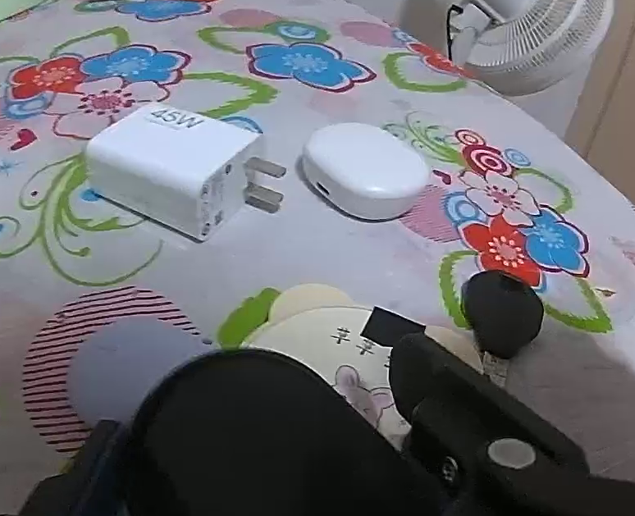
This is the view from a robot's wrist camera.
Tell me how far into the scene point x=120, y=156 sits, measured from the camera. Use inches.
approx. 6.8 in

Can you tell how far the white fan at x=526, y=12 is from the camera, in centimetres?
approx. 63.0 cm

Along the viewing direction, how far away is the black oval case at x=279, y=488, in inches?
approx. 3.7 in

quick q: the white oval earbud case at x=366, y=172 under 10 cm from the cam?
no

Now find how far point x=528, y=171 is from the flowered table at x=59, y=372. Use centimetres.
approx. 23.7 cm

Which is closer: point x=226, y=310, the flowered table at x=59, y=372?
the flowered table at x=59, y=372

